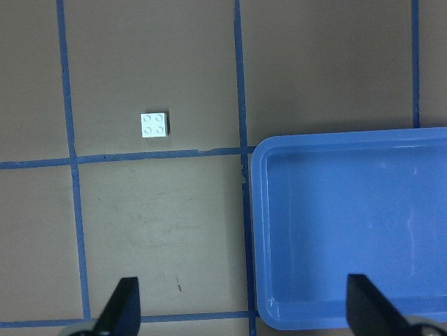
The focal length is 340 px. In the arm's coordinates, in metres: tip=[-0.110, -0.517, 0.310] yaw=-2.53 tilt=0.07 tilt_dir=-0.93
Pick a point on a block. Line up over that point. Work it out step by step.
Block: at (155, 124)
Where the gripper would land: (225, 192)
Offset right in the image ≈ -0.096 m
Offset up in the image ≈ 0.097 m
Image right, in the arm's axes = (cos(yaw), sin(yaw)) = (cos(-2.53), sin(-2.53)) = (-0.819, -0.574)
Image up, in the arm's axes = (-sin(yaw), cos(yaw)) = (0.574, -0.819)
Move = offset right × image right + offset up × image up = -0.096 × (-0.819, -0.574) + 0.097 × (0.574, -0.819) = (0.134, -0.024) m
New position = tip + move = (-0.110, -0.517) + (0.134, -0.024) = (0.024, -0.541) m
Length of the move = √(0.134² + (-0.024)²) = 0.136 m
Lined up to begin with (within 0.02 m)? 0.136 ≥ 0.02, so no
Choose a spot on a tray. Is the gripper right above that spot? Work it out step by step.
Tray: at (351, 226)
Where the gripper would land: (225, 192)
Offset right in the image ≈ 0.177 m
Offset up in the image ≈ -0.054 m
Image right, in the arm's axes = (cos(yaw), sin(yaw)) = (cos(-2.53), sin(-2.53)) = (-0.819, -0.574)
Image up, in the arm's axes = (-sin(yaw), cos(yaw)) = (0.574, -0.819)
Move = offset right × image right + offset up × image up = 0.177 × (-0.819, -0.574) + (-0.054) × (0.574, -0.819) = (-0.176, -0.057) m
New position = tip + move = (-0.110, -0.517) + (-0.176, -0.057) = (-0.286, -0.574) m
Length of the move = √((-0.176)² + (-0.057)²) = 0.185 m
Lined up (within 0.02 m)? 0.185 ≥ 0.02, so no
